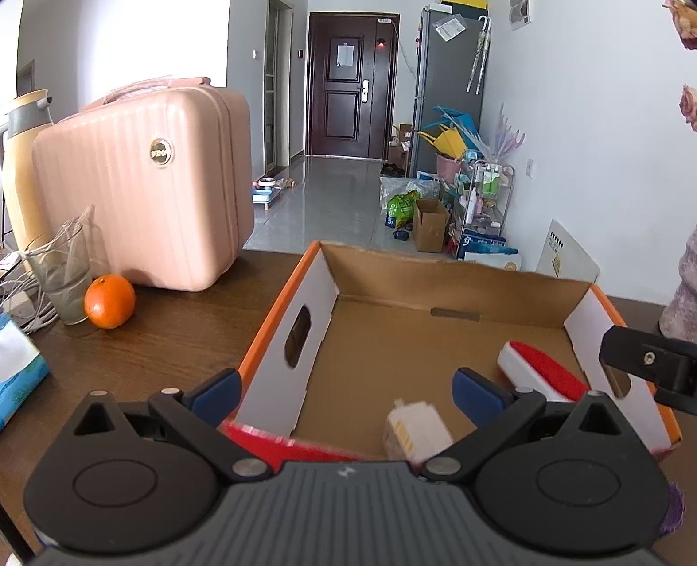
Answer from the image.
is the pink suitcase at (x=142, y=185) more distant from the lens than the spot at (x=416, y=431) yes
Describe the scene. A black gripper with blue pads is in front of an open cardboard box on a brown wooden table, with a pink suitcase, a glass and an orange fruit to the left. Inside the box are a small whitish object and a red and white item. Behind the table, a tiled floor leads to a dark brown door, with various items stored along the right-hand wall.
From pixel (x=249, y=311), how far is the pink suitcase at (x=142, y=185), in millimeters? Just the number. 182
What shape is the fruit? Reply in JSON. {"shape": "round"}
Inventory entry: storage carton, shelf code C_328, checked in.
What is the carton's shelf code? The carton's shelf code is C_328.
